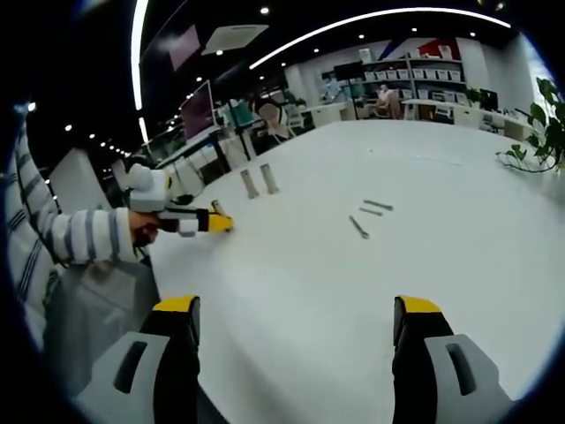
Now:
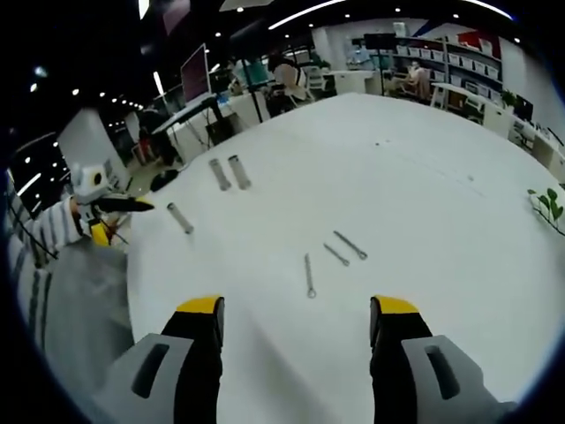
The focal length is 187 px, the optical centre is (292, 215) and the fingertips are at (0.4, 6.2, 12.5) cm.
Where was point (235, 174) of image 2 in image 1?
[265, 181]
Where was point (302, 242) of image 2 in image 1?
[333, 223]
